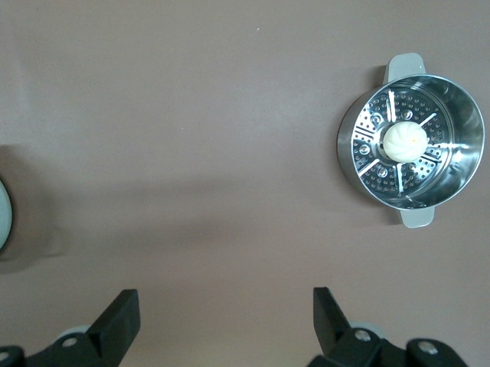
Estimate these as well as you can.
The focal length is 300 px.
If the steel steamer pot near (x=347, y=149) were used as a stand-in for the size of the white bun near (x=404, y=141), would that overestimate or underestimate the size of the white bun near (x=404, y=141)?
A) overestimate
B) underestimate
A) overestimate
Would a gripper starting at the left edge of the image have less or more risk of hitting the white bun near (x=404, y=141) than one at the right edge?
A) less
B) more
A) less
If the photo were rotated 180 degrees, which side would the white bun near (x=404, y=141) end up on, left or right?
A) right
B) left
B) left
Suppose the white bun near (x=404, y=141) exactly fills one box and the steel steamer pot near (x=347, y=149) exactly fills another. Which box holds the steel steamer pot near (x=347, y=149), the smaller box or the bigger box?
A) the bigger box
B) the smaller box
A) the bigger box
